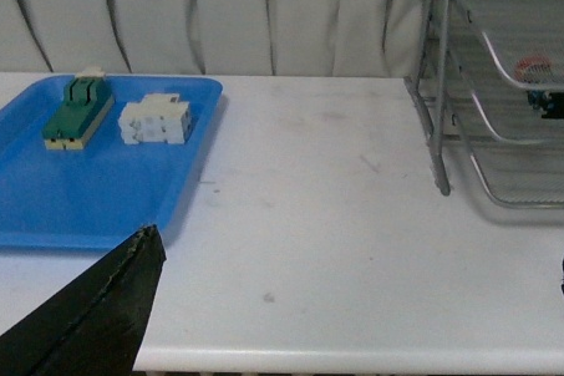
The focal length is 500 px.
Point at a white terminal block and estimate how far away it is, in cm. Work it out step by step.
Pixel: (155, 122)
Edges: (118, 118), (189, 118)
Apparent span = 189 − 118 = 71 px
True span ≈ 8.3 cm
Depth = focal length × true span / apparent span = 500 × 8.3 / 71 = 58.5 cm
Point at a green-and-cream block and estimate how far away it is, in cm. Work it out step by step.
Pixel: (77, 115)
Edges: (61, 102), (99, 126)
Apparent span = √((99 − 61)² + (126 − 102)²) = 45 px
True span ≈ 5.6 cm
Depth = focal length × true span / apparent span = 500 × 5.6 / 45 = 62.2 cm
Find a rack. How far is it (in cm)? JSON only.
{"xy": [559, 9], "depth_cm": 68.5}
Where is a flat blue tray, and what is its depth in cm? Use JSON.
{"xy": [25, 197], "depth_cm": 51.9}
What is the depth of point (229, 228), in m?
0.485
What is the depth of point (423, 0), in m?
0.694
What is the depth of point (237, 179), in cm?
55.2
